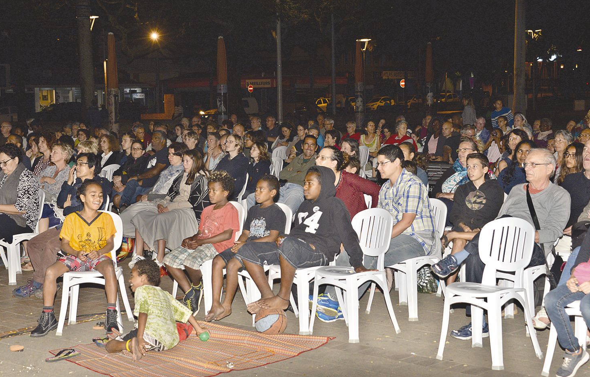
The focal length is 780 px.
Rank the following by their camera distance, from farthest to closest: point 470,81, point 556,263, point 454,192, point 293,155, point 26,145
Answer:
point 470,81, point 26,145, point 293,155, point 454,192, point 556,263

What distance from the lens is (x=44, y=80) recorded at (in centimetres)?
5222

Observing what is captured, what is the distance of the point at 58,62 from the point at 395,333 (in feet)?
159

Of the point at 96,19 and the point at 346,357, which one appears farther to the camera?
the point at 96,19

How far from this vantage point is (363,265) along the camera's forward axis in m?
6.46

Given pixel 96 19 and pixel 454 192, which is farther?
pixel 96 19

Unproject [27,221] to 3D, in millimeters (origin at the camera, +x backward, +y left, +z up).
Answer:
(-8716, 3029, -376)

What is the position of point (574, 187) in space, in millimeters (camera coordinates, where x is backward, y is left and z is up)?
(-7130, -2540, 9)

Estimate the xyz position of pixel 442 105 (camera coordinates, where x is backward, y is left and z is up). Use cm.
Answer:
(-5244, -988, 554)

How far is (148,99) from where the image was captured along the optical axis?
5828 centimetres

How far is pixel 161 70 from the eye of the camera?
48160mm

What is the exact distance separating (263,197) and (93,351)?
6.49 ft

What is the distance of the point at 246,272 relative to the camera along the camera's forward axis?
6927 millimetres

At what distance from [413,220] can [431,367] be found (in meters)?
1.78

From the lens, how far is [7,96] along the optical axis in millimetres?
54482

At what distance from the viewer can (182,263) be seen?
7177 millimetres

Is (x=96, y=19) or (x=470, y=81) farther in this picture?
(x=470, y=81)

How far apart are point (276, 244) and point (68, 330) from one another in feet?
6.39

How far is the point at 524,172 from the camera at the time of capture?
28.1 ft

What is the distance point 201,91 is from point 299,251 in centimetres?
5002

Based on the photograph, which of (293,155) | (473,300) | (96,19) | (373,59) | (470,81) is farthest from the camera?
(373,59)

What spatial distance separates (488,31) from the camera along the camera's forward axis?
4213 centimetres

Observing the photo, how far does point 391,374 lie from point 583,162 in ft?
9.88
